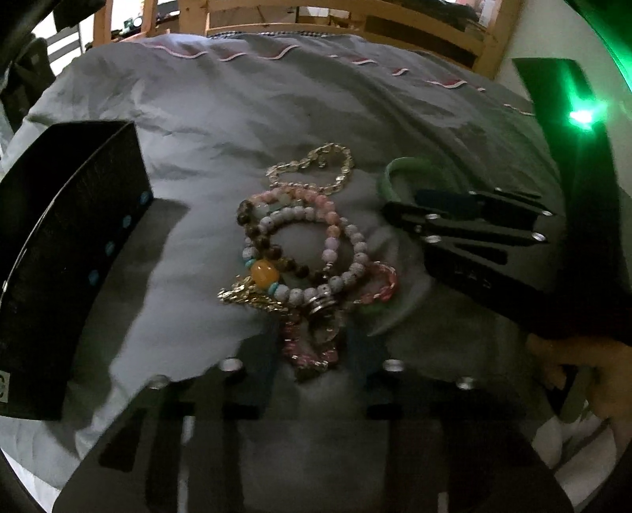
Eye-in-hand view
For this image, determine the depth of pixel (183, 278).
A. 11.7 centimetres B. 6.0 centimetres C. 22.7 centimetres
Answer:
A
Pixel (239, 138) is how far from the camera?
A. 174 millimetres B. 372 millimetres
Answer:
A
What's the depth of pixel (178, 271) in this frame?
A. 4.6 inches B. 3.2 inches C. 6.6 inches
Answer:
A
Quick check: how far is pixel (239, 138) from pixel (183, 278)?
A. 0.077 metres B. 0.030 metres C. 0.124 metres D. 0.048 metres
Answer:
C
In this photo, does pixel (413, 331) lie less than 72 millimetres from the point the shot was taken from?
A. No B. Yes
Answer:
A
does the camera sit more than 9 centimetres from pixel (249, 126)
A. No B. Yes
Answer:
B
